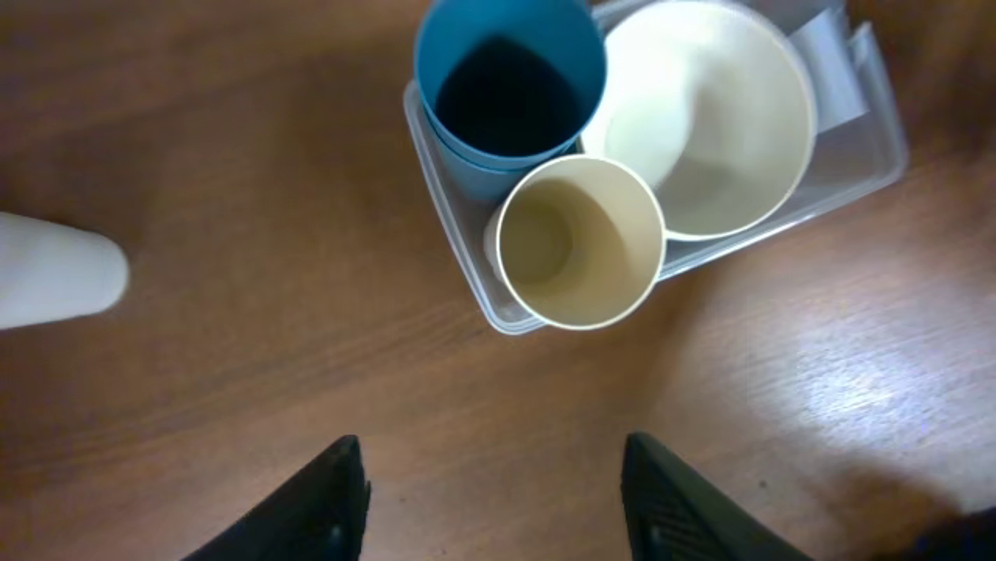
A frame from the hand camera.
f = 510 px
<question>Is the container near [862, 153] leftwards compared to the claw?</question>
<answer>no</answer>
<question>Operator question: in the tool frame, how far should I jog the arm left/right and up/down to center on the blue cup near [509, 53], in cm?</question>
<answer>right by 0.7 / up by 6.2</answer>
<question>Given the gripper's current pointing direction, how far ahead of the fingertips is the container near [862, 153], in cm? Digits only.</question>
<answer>30.4</answer>
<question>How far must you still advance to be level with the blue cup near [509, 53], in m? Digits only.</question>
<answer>0.260</answer>
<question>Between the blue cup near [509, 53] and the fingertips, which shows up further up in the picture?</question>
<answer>the blue cup near [509, 53]</answer>
